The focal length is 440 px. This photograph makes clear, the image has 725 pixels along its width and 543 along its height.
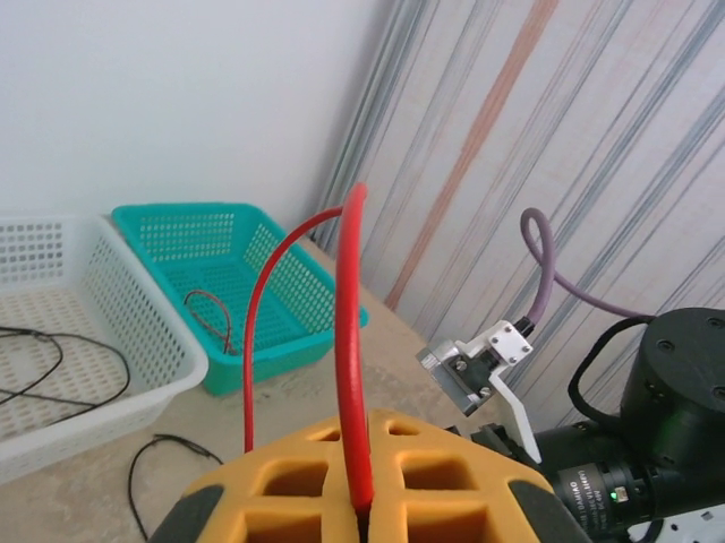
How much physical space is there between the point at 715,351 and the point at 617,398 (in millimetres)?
613

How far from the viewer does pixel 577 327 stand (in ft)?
2.449

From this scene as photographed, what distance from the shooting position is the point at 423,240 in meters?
0.915

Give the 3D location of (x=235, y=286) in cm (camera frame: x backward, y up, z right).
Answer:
(-77.3, -3.2, -21.5)

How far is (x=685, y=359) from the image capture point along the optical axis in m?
0.197

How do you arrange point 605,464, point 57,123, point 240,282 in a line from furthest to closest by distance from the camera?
point 240,282 → point 57,123 → point 605,464

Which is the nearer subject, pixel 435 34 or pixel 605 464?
pixel 605 464

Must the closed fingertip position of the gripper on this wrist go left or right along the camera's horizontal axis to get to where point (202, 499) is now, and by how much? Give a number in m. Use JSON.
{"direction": "left", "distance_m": 0.022}

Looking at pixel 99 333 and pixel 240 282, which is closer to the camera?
pixel 99 333

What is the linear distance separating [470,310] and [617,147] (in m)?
0.377

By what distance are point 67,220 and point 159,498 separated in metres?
0.393

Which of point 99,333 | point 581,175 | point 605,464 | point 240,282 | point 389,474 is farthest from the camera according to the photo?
point 240,282

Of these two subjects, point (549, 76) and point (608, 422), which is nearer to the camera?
point (608, 422)

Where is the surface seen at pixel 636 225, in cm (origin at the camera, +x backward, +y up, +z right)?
(-67.3, 6.6, 42.8)

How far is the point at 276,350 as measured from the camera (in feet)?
1.750

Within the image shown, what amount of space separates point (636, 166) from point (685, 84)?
12.2 cm

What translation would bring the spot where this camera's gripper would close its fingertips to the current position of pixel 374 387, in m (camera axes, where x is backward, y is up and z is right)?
(-0.607, -0.154, 0.025)

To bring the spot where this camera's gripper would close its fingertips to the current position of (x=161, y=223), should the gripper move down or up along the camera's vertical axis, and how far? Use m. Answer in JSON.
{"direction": "up", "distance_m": 0.108}

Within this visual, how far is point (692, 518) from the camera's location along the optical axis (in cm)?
40.4

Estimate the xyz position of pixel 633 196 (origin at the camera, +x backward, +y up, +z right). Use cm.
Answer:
(-66.9, 11.1, 42.2)

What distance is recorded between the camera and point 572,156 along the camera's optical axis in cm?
71.5

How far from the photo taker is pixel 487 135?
0.799 meters

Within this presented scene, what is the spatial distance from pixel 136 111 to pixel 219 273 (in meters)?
0.290

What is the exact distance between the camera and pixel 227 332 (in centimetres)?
65.5

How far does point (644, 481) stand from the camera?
227 mm

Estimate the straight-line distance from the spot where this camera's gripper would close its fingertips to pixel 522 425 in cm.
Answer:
18.3

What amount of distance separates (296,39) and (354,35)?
0.472 ft
